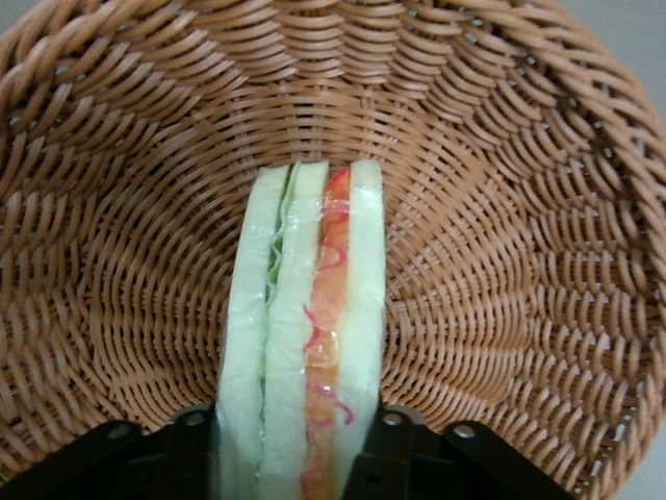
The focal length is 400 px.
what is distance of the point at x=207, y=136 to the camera 6.6 inches
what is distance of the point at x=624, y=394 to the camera 6.7 inches
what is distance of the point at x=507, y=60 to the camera 5.3 inches
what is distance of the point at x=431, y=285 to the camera 7.6 inches
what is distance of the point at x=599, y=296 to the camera 6.8 inches
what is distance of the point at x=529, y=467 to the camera 3.7 inches
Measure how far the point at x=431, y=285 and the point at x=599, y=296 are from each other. 2.8 inches
